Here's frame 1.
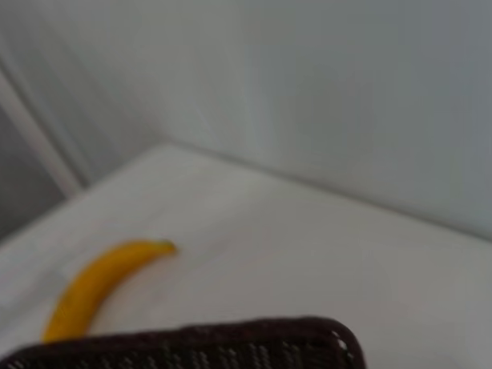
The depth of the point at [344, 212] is 0.618 metres.
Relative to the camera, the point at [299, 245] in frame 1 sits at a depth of 0.595 metres.
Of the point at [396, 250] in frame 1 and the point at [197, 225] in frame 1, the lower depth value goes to the point at [396, 250] in frame 1.
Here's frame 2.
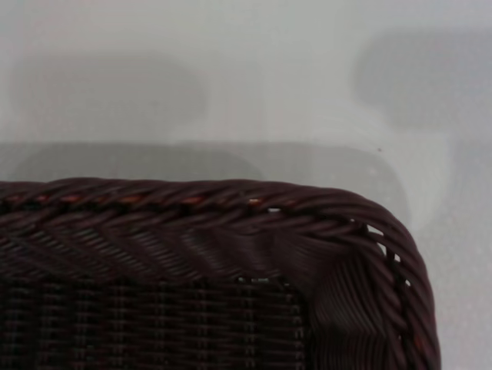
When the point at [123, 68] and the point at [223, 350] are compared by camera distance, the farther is the point at [123, 68].
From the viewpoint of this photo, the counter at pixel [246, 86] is 0.308 metres away.
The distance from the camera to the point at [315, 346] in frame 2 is 0.259 metres.
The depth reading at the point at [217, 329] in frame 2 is 0.265 metres.
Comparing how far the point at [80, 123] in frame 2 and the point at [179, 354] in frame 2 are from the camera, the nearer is the point at [179, 354] in frame 2.
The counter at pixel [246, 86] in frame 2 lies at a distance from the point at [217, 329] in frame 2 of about 0.154 metres.
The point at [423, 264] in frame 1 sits 0.510 metres from the camera.
